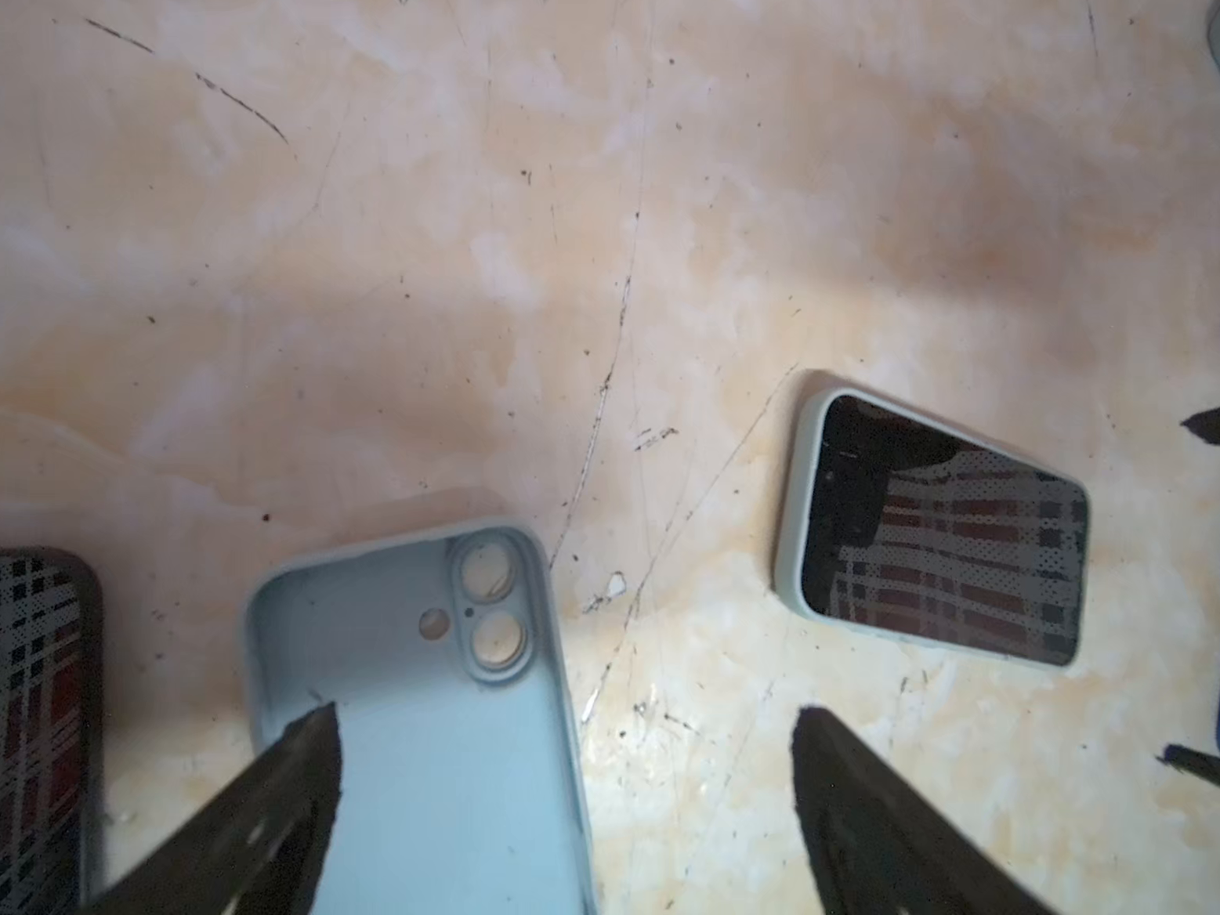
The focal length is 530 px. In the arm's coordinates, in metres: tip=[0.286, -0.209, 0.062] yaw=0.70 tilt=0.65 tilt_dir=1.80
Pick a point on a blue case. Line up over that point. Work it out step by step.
Blue case: pixel (431, 748)
Going straight down, the gripper lands at: (497, 659)
Gap right in the image ≈ -0.017 m
Gap up in the image ≈ -0.020 m
Image right, in the arm's axes = (cos(yaw), sin(yaw)) = (cos(0.70), sin(0.70)) = (0.765, 0.644)
Image up, in the arm's axes = (-sin(yaw), cos(yaw)) = (-0.644, 0.765)
Move = gap right × image right + gap up × image up = -0.017 × (0.765, 0.644) + (-0.020) × (-0.644, 0.765) = (0.000, -0.026) m
New position = tip + move = (0.286, -0.209) + (0.000, -0.026) = (0.286, -0.235) m
Length of the move = √(0.000² + (-0.026)²) = 0.026 m
Lined up before the move (within 0.02 m)? 0.026 ≥ 0.02, so no
